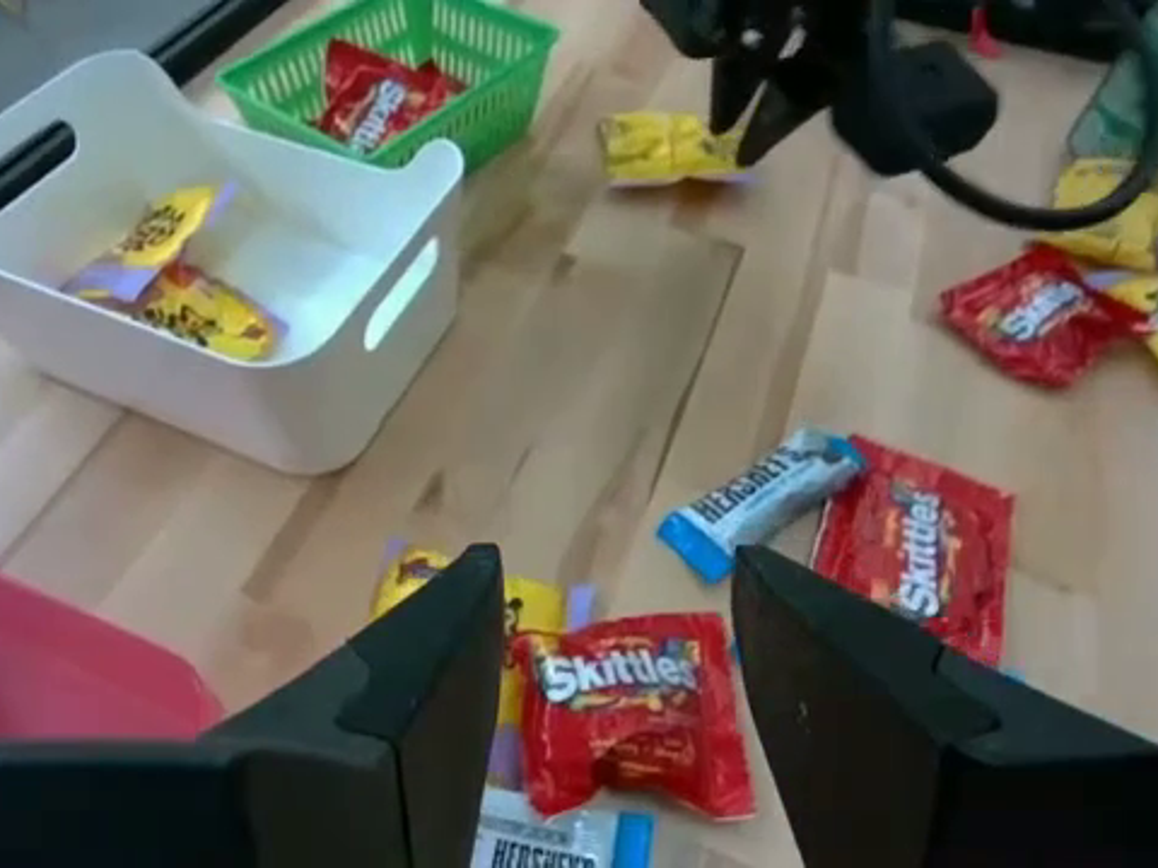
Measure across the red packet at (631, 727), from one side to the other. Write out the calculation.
True size ≈ 5.7 cm
Edges: (619, 618), (638, 788)
Size in pixels = √((638 - 619)² + (788 - 618)²) = 171 px
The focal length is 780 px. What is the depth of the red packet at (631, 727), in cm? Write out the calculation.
Distance from the camera = focal length · true size / size in pixels = 780 · 5.7 / 171 = 26.0 cm
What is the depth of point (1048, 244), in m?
0.41
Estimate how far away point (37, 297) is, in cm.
27.6
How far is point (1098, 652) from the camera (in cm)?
28.6
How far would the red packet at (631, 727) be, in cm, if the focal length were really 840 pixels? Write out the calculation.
Distance from the camera = focal length · true size / size in pixels = 840 · 5.7 / 171 = 28.0 cm
